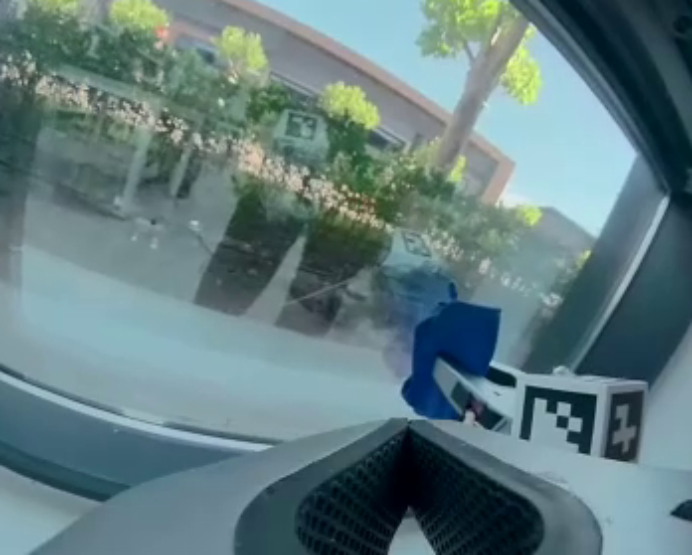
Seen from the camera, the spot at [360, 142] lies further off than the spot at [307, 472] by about 8 inches.
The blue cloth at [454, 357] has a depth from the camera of 11 inches.
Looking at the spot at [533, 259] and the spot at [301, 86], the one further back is the spot at [533, 259].
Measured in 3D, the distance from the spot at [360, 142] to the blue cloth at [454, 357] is 9 inches.
